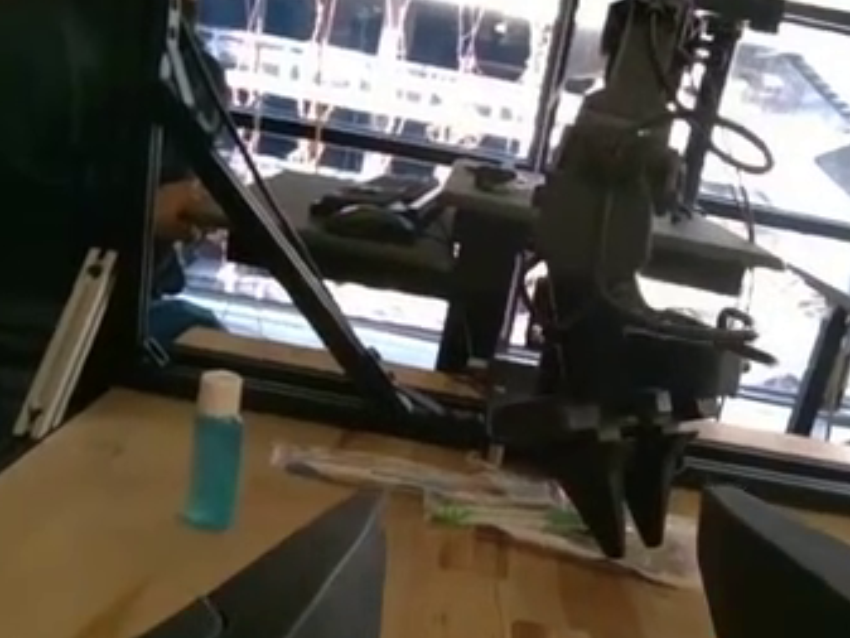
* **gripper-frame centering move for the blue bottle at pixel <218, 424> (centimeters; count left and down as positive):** (15.8, 13.2)
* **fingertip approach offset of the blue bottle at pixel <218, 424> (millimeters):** 326
